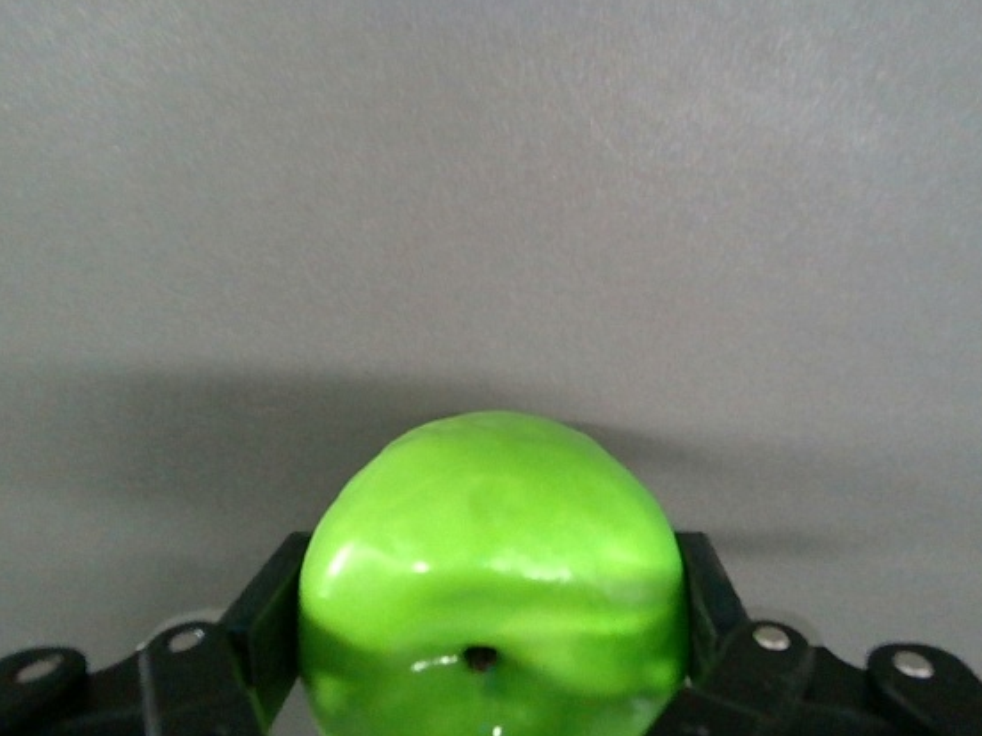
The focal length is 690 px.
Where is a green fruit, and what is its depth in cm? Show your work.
Pixel: (491, 582)
Endpoints: (301, 579), (682, 579)
Apparent size = 682 − 301 = 381 px
True size ≈ 7.1 cm
Depth = focal length × true size / apparent size = 690 × 7.1 / 381 = 12.9 cm
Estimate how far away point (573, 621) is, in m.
0.121
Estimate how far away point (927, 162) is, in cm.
18.3
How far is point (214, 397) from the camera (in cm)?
18.4
